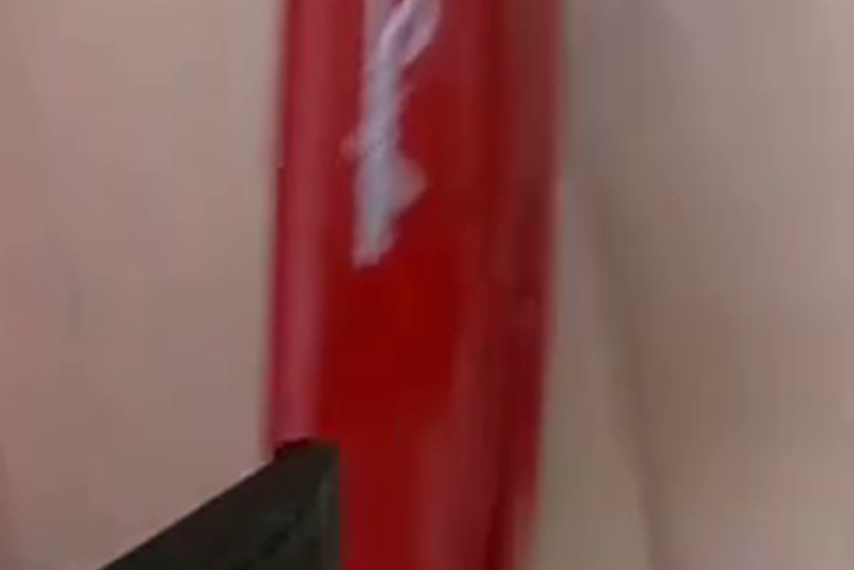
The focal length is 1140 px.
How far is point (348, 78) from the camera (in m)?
0.142
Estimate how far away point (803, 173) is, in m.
0.199
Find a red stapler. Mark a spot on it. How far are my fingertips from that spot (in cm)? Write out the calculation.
Where the fingertips would meet: at (622, 503), depth ≈ 11.0 cm
Red stapler: at (404, 295), depth ≈ 14.5 cm
Forward = object depth - fingertip depth = 14.5 - 11.0 = 3.5 cm
Right of the fingertips ≈ -2.4 cm
Down from the fingertips ≈ -2.0 cm
Total distance = √(forward² + right² + down²) = √(3.5² + (-2.4)² + (-2.0)²) = 4.7 cm
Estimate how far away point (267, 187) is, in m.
0.203
